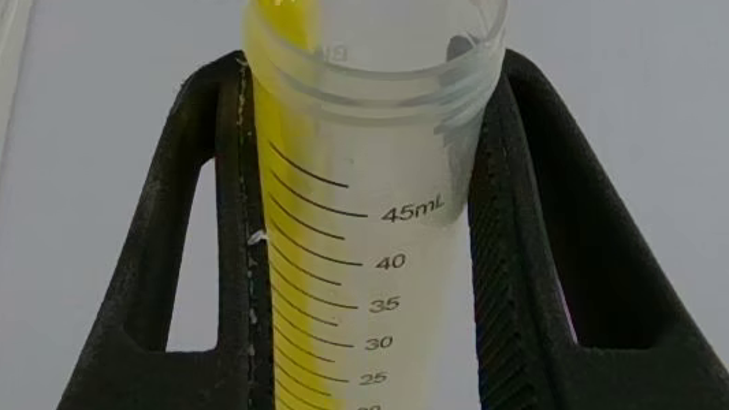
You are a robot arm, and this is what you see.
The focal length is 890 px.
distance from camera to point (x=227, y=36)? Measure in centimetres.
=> about 38.0 cm
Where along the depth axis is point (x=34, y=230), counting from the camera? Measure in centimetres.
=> about 36.4 cm
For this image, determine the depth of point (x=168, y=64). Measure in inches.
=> about 14.9 in
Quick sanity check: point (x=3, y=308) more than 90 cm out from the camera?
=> no
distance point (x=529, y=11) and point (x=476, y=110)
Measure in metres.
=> about 0.298 m
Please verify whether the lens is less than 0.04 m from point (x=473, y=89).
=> no
